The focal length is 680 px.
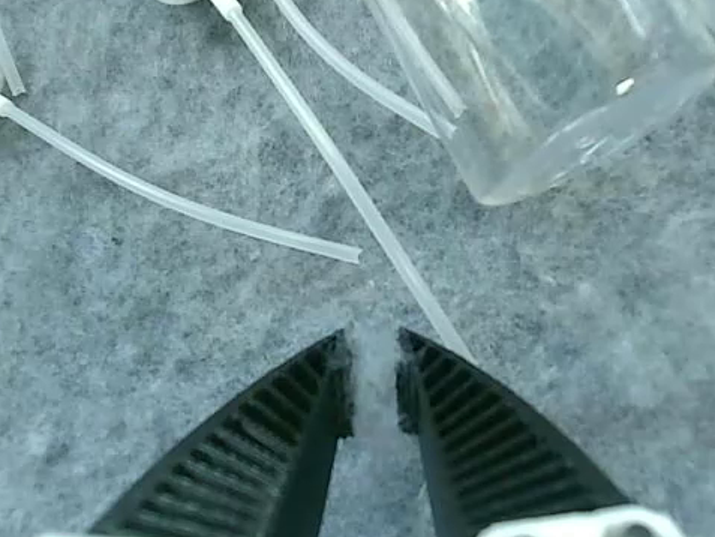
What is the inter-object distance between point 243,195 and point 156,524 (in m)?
0.08

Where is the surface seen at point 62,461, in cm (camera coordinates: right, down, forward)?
(-6.8, 4.4, 16.0)

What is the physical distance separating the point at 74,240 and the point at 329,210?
62mm

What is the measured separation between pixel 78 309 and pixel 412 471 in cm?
8.4

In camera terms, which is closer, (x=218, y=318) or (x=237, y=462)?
(x=237, y=462)

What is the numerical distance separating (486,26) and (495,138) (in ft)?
0.07

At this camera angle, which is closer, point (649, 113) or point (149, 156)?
point (649, 113)

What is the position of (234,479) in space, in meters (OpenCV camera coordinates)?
(-0.016, 0.028, 0.091)

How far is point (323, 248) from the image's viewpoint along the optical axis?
0.14m

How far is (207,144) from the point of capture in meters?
0.15

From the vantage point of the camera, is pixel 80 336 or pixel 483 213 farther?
pixel 80 336

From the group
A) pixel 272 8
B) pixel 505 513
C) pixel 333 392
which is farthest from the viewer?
pixel 272 8

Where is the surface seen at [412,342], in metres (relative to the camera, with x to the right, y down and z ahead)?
(0.011, 0.014, 0.129)

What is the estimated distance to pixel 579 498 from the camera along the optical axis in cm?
8.5

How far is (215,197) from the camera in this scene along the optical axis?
0.486 feet

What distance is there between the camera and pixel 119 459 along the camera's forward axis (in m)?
0.16

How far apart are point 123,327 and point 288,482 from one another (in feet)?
0.26

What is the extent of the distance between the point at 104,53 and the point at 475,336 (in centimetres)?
10.4

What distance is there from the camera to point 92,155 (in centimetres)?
15.6

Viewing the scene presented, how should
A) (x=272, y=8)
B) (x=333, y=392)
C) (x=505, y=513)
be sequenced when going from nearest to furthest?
(x=505, y=513) < (x=333, y=392) < (x=272, y=8)

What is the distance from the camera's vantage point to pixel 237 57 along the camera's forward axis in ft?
0.48

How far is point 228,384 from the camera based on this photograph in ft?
0.48

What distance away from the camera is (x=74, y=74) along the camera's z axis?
0.16 meters
